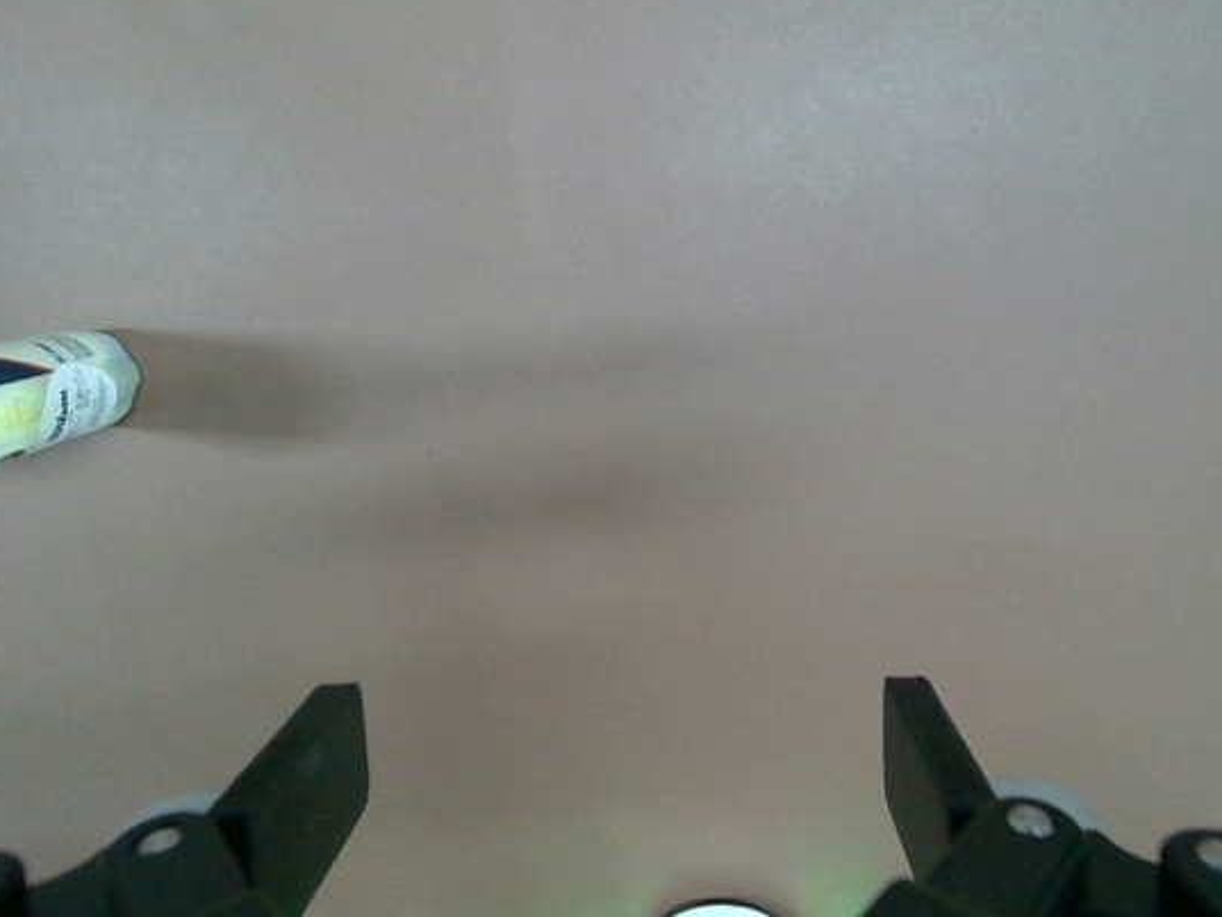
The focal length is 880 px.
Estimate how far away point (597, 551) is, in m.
0.651
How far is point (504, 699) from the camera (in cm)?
67.8
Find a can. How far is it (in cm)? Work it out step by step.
Location: (32, 394)
Edges: (18, 343), (51, 444)
Span in the image = sqrt((51 - 18)**2 + (444 - 343)**2) = 106 px
Real span ~ 6.7 cm
Distance = focal length * real span / span in the image = 880 * 6.7 / 106 = 55.6 cm
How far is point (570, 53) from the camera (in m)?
0.585
